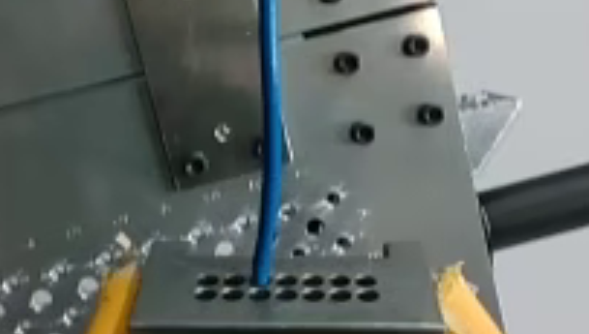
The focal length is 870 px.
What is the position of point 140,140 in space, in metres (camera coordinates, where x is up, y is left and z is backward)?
(0.011, 0.064, -0.360)

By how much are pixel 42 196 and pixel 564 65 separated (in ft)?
0.811

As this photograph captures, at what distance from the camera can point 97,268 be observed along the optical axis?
1.198 feet

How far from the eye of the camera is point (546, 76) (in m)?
0.418

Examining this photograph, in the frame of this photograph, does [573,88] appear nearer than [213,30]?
No

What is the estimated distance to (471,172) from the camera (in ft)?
1.247

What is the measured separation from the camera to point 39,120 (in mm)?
354

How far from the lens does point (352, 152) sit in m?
0.371

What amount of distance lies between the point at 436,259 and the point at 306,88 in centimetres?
9.5

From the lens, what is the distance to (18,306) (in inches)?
14.31

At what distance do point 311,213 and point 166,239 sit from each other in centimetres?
6.3

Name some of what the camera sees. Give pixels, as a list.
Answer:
- connector [288,303]

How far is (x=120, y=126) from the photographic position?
1.174 feet

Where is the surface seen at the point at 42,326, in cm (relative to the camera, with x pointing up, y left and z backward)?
(-6.7, 10.6, -36.6)

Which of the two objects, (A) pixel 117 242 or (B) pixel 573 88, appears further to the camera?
(B) pixel 573 88

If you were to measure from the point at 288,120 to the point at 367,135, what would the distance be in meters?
0.034

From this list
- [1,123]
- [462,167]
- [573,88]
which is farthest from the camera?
[573,88]

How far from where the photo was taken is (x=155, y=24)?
35.0 centimetres
